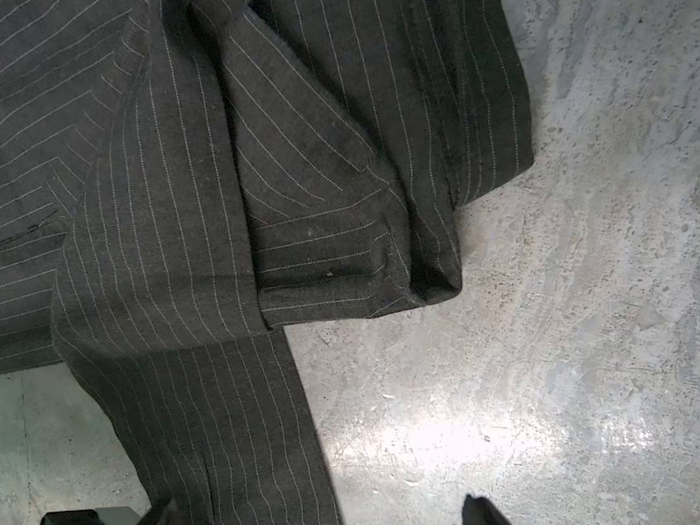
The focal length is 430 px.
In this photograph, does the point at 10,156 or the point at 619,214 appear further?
the point at 10,156

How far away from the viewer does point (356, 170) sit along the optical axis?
217 millimetres

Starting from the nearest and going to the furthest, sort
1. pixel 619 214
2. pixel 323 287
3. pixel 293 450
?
pixel 619 214 → pixel 323 287 → pixel 293 450

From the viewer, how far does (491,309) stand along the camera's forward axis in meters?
0.210

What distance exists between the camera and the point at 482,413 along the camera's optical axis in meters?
0.216

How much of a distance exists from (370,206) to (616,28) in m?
0.119

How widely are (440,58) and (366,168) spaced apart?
55 millimetres

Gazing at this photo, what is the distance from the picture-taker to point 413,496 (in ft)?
0.765

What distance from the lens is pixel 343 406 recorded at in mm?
240

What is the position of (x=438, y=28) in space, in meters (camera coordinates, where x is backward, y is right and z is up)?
(-0.197, 0.038, 0.096)

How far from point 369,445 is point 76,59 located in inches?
11.40

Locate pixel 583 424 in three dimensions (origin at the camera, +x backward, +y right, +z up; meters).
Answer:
(-0.203, 0.106, -0.070)

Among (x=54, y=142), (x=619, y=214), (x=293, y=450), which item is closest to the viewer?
(x=619, y=214)

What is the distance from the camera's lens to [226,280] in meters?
0.245

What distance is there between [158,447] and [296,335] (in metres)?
0.136

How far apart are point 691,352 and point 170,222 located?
0.256m

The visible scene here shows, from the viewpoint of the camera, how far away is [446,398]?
22.1cm

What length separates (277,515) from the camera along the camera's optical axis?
26.0 cm

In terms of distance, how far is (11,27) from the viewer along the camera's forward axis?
11.11 inches

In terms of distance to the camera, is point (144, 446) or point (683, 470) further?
point (144, 446)

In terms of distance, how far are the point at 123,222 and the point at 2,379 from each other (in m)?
0.202

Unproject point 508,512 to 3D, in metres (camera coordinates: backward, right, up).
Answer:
(-0.218, 0.079, -0.118)

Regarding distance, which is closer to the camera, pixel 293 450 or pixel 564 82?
pixel 564 82
